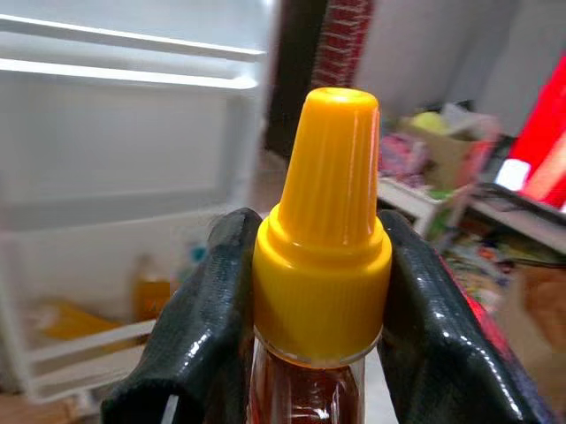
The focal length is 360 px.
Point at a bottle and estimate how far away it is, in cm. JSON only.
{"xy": [152, 287], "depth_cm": 62.1}
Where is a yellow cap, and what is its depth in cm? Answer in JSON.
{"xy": [323, 252], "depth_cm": 6.6}
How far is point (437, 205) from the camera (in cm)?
120.9
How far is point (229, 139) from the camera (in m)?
0.536
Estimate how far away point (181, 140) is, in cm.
52.7
